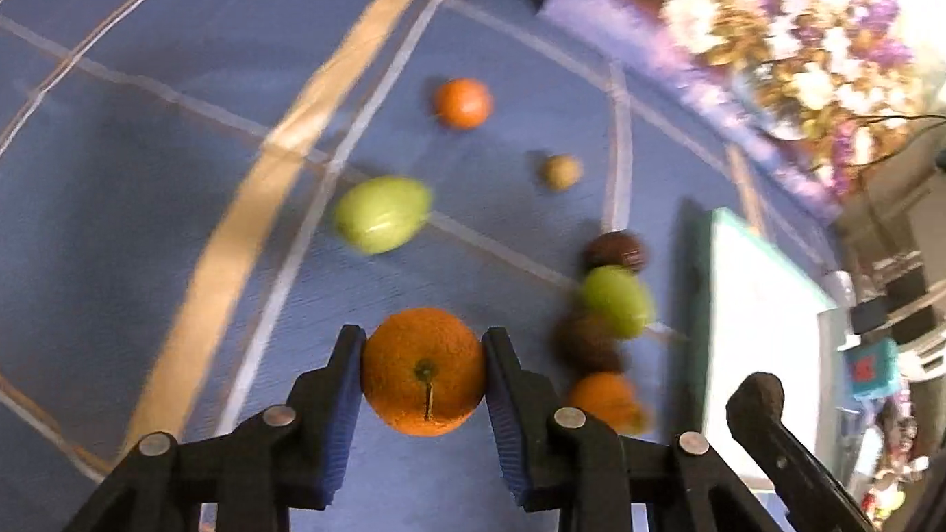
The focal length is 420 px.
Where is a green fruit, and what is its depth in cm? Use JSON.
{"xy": [383, 211], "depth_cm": 20.8}
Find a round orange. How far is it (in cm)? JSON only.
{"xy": [425, 372], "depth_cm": 10.0}
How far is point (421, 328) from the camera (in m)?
0.106
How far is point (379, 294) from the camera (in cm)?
21.9
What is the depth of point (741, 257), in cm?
32.4
